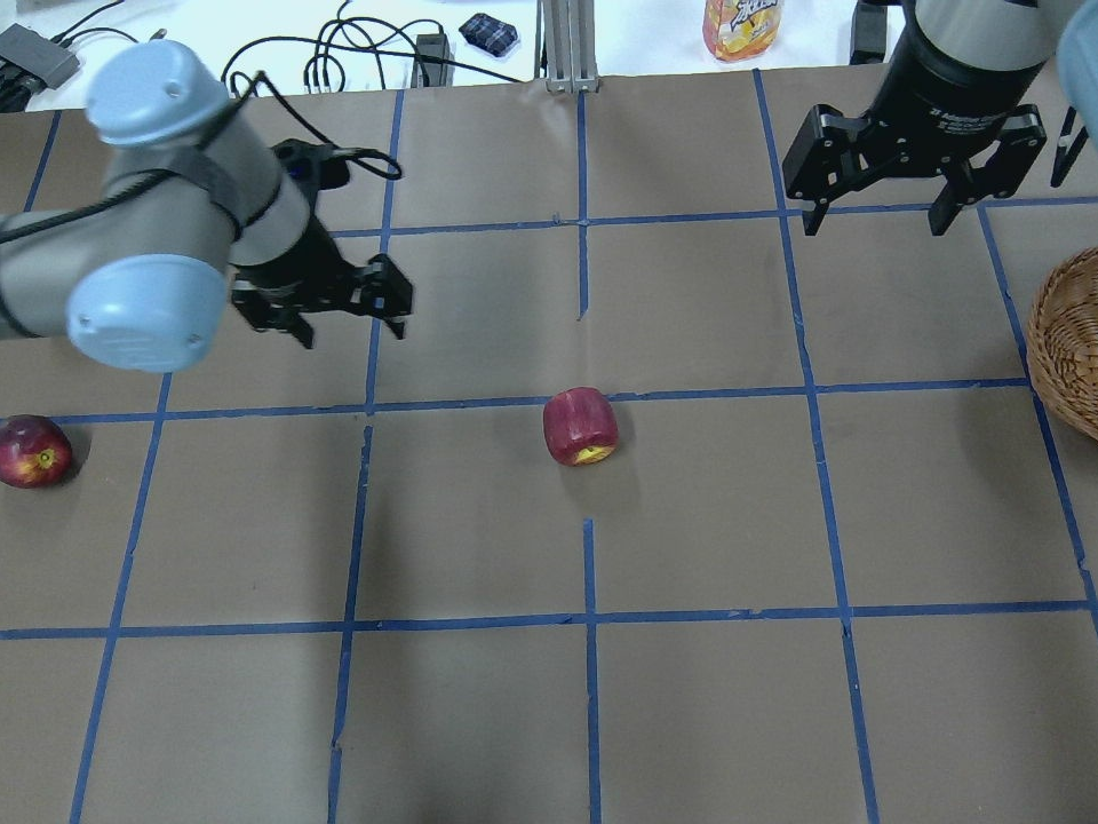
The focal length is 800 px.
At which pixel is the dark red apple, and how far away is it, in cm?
(25, 451), 82.2 cm
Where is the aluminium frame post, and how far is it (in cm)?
(564, 30), 98.0 cm
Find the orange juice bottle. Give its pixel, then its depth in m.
(733, 30), 1.142 m
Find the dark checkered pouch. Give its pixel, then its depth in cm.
(496, 38), 120.5 cm
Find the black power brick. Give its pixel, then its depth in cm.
(430, 45), 121.1 cm
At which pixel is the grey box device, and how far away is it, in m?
(5, 74), 1.228 m
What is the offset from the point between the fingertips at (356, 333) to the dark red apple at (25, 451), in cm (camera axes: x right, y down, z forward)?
-35.5, 11.6, 5.6
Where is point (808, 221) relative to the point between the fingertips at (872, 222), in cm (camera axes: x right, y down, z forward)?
-5.0, 0.2, -1.2
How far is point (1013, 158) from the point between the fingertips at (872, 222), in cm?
10.1
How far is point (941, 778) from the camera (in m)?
0.714
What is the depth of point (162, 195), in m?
0.467
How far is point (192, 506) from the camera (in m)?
0.860
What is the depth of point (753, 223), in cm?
96.8
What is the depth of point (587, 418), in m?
0.797
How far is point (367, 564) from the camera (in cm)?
82.4
